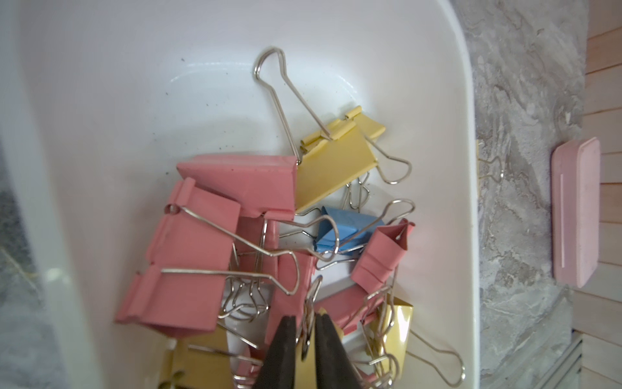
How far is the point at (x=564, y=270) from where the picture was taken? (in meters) Roughly 0.335 m.
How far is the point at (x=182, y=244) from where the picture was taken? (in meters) Roughly 0.080 m.
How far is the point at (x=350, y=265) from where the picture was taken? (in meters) Roughly 0.158 m.
